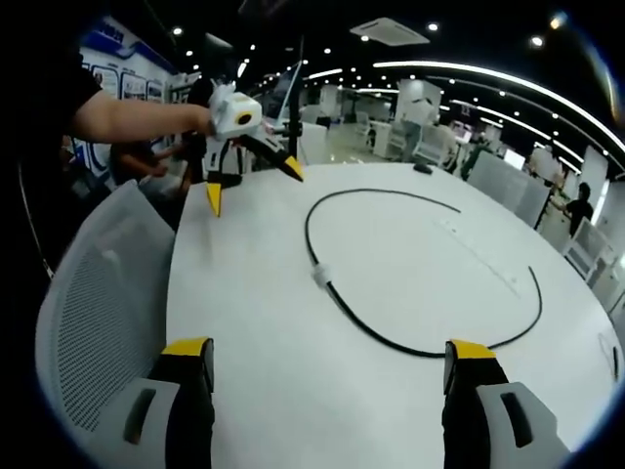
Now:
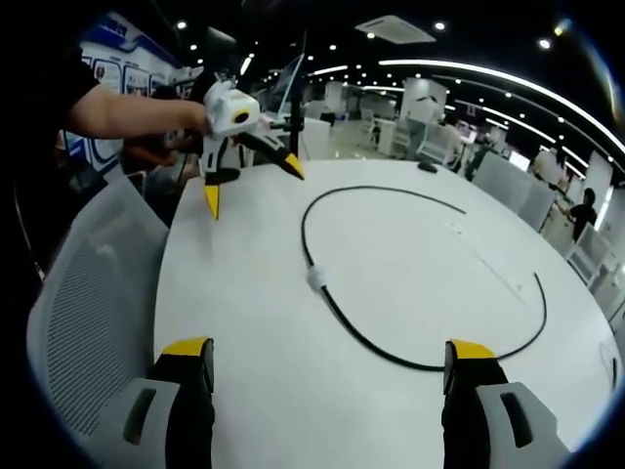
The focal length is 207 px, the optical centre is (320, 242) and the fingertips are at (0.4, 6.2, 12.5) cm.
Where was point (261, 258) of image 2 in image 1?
[267, 258]
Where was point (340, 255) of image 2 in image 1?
[343, 253]
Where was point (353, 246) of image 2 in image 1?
[354, 245]
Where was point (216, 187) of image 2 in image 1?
[218, 186]
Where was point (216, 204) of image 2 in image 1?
[218, 203]
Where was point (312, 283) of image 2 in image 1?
[317, 280]
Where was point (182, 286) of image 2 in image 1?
[188, 288]
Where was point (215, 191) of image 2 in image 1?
[217, 190]
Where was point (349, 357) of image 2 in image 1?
[353, 352]
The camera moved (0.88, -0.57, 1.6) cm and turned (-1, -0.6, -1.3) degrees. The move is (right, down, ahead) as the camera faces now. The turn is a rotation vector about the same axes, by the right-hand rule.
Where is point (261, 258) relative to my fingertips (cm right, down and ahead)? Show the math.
In image 1: (267, 258)
Lens distortion: small
With the camera's turn undone = (267, 258) rotated by (1, 0.6, 1.3) degrees = (269, 253)
Parallax in x = 269 - 261 = 8 px, too small to triangulate
Depth ≈ 30.3 cm
Right of the camera ≈ -8.9 cm
Down from the camera ≈ 2.4 cm
From the fingertips = (right, down, depth) - fingertips = (-8.9, 2.4, 30.3) - (0.4, 6.2, 12.5) = (-9.3, -3.8, 17.8) cm
Between the fingers? no
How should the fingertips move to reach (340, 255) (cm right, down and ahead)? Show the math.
In image 1: (343, 253)
Lens distortion: small
With the camera's turn undone = (343, 253) rotated by (1, 0.6, 1.3) degrees = (345, 250)
Parallax in x = 345 - 340 = 5 px, too small to triangulate
Depth ≈ 32.3 cm
Right of the camera = (x - centre x) × depth / focal length = (340 - 320) × 32.3 / 207 = 3.1 cm
Down from the camera = (y - centre y) × depth / focal length = (255 - 242) × 32.3 / 207 = 2.0 cm
From the fingertips = (right, down, depth) - fingertips = (3.1, 2.0, 32.3) - (0.4, 6.2, 12.5) = (2.7, -4.2, 19.8) cm
Between the fingers? no
